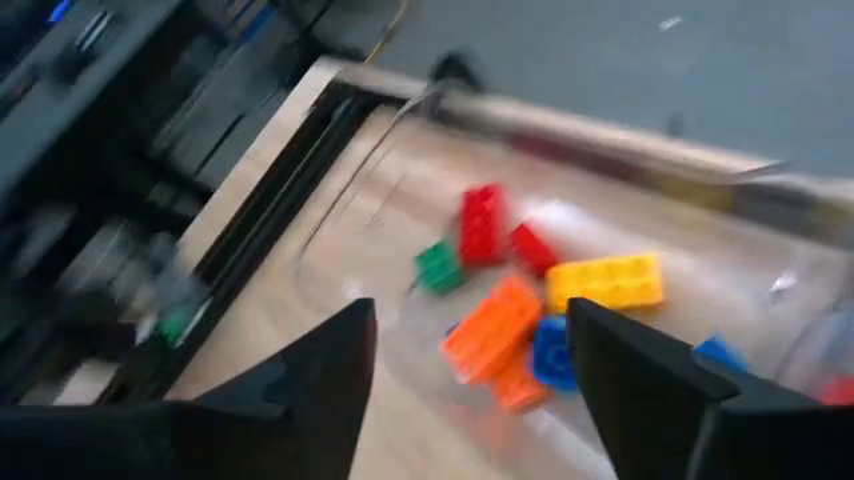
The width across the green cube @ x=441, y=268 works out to 0.03m.
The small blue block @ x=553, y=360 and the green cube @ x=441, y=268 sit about 0.11m from each other.
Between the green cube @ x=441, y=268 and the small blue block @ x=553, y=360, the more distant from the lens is the green cube.
